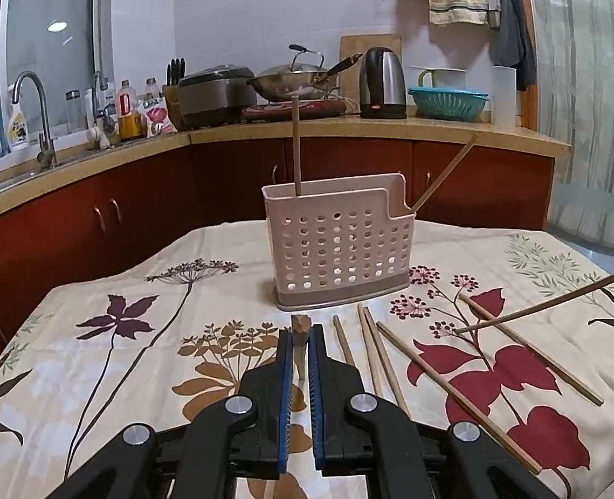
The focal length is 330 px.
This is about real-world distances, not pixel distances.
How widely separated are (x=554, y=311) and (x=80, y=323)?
67.1 cm

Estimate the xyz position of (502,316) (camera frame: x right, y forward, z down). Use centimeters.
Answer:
(25.0, 36.2, 8.3)

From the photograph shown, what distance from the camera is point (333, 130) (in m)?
0.825

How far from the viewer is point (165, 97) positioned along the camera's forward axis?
48.59 inches

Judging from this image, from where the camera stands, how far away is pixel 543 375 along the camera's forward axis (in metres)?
0.264

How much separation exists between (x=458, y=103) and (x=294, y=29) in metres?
0.824

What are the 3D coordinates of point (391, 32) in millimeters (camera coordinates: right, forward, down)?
(349, 1111, -888)

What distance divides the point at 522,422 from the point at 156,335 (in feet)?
1.351

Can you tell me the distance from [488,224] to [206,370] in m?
0.762

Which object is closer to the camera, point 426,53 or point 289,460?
point 289,460

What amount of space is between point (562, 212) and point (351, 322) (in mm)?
1585

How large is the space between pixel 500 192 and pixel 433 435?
827mm

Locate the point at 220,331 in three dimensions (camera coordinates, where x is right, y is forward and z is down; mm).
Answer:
(-104, 380, 98)

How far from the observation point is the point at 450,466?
0.179 ft

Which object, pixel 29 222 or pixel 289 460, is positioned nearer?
pixel 289 460

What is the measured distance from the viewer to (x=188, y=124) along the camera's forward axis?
115.4 centimetres

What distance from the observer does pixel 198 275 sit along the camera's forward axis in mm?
500

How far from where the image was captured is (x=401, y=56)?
1.140 meters

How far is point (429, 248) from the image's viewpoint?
1.803 feet

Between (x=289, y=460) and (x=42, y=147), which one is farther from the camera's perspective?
(x=42, y=147)

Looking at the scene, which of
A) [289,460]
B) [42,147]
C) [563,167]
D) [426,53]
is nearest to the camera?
[289,460]

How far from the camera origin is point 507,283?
43.0 cm

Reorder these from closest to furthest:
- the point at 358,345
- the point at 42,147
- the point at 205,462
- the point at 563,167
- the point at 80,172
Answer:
the point at 205,462, the point at 358,345, the point at 80,172, the point at 42,147, the point at 563,167
